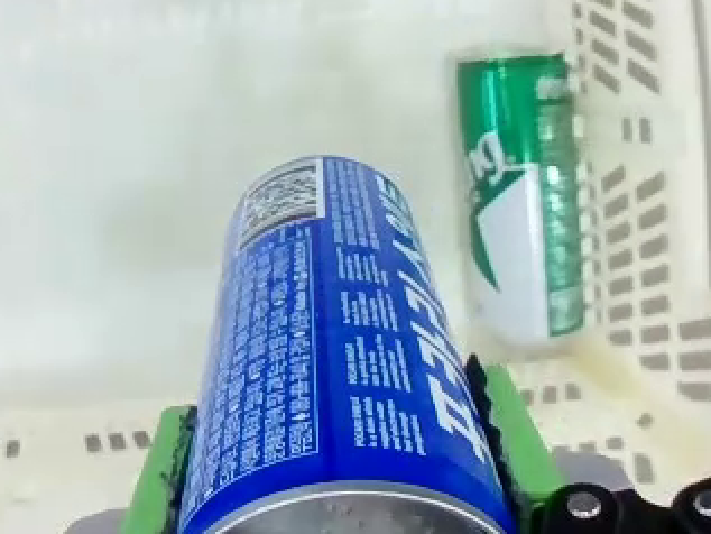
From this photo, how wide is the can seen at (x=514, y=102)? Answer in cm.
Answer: 5.0 cm.
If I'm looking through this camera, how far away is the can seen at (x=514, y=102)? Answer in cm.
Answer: 34.2 cm.
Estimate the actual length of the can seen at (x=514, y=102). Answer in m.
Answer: 0.127 m.
